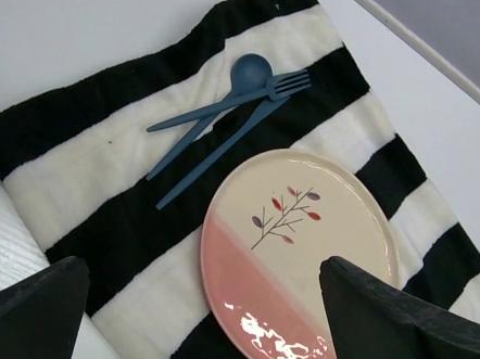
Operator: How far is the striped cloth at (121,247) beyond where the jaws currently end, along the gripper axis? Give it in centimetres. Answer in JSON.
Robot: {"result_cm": 10.8}
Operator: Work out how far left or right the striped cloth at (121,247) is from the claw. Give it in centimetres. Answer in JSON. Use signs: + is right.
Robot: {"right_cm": -7.0}
